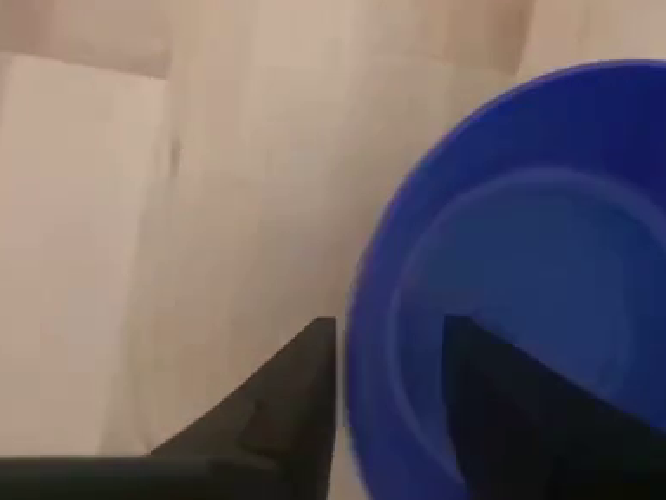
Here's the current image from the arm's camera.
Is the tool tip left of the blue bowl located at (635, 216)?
yes
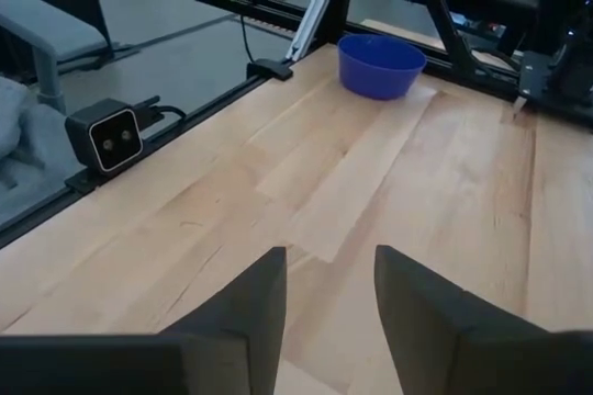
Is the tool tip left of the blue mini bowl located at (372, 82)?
yes
